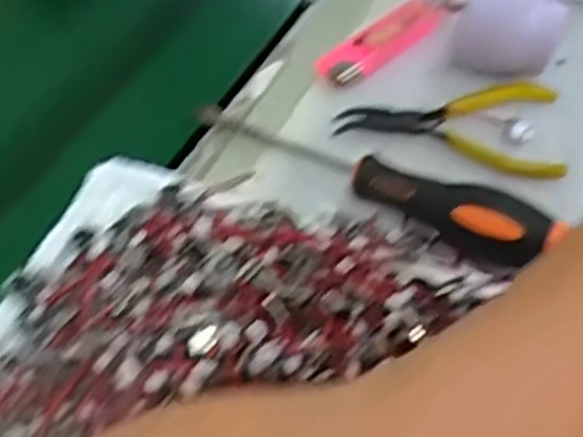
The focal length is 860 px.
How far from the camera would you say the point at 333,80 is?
45.5cm

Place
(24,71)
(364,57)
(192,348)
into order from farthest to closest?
(24,71)
(364,57)
(192,348)

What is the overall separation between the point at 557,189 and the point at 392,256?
0.344 feet

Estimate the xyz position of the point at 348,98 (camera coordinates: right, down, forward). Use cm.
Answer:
(3.1, -6.4, 45.3)

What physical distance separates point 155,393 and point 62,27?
0.396 metres

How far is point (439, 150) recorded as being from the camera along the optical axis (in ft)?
1.394

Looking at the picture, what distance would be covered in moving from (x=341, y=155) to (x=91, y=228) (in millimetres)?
123

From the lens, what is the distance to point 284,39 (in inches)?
19.12

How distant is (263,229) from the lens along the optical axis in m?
0.360

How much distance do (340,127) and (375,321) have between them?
0.138 metres

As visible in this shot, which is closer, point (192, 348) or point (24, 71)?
point (192, 348)

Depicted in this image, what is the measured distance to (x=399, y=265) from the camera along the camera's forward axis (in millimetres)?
364

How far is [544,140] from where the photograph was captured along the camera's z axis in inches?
16.90

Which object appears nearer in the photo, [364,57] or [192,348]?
[192,348]

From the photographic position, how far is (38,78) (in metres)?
0.632

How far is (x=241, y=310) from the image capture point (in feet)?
1.064

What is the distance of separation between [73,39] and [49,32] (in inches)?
0.65

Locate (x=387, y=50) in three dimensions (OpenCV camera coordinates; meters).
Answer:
(0.053, -0.092, 0.464)

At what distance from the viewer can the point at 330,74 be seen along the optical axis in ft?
1.494

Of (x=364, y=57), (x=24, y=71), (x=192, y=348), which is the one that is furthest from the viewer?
(x=24, y=71)

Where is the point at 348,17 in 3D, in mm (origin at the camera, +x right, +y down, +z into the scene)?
(34, -119, 501)

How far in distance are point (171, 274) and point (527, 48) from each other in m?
0.224
